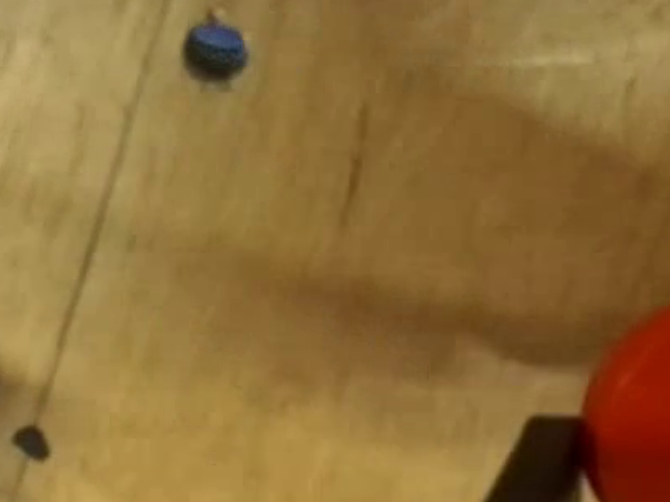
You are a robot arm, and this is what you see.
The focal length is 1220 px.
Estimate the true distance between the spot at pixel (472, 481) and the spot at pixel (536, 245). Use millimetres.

about 44 millimetres

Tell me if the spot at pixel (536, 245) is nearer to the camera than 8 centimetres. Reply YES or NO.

NO

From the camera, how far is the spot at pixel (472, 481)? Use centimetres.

about 20.9 centimetres

